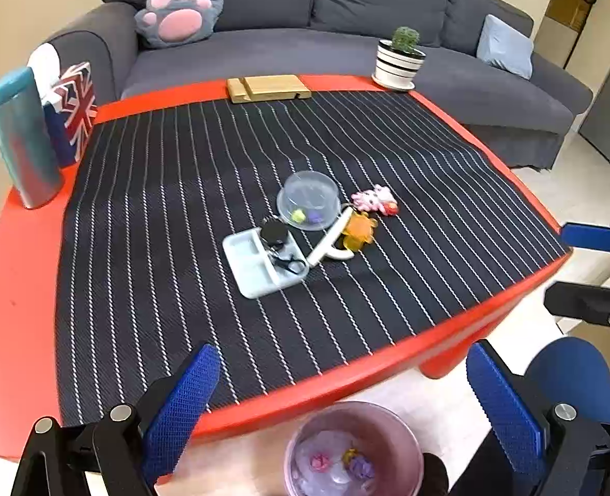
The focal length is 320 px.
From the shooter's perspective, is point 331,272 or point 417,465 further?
point 417,465

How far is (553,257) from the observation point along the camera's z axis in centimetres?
31.1

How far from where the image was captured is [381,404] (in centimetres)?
63.7

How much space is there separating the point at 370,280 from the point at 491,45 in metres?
1.568

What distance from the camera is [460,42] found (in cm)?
117.5

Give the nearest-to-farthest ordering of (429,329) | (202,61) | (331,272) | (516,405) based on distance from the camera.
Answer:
(516,405), (429,329), (331,272), (202,61)

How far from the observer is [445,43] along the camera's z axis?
1189 millimetres

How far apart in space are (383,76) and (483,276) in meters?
0.454

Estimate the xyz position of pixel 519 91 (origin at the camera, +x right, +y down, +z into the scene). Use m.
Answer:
(0.870, -0.677, 0.988)

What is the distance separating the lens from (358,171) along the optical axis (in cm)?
35.8

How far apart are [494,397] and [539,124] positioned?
62.63 inches

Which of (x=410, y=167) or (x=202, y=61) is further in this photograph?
(x=202, y=61)

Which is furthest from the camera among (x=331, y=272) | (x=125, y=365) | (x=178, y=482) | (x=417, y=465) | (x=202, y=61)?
(x=202, y=61)

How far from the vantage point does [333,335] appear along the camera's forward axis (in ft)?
0.740

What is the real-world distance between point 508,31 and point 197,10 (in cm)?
143.3

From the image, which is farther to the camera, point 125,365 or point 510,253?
point 510,253

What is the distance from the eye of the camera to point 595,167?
181.3 centimetres

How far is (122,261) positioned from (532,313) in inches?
42.43

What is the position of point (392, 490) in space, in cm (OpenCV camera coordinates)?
(13.3, 40.5, 40.2)

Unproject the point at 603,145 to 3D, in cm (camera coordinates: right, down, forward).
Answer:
(301.1, -112.4, 204.6)

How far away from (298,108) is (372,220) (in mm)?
262

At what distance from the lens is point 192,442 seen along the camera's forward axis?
0.178 metres

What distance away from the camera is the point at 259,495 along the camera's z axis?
19.17 inches
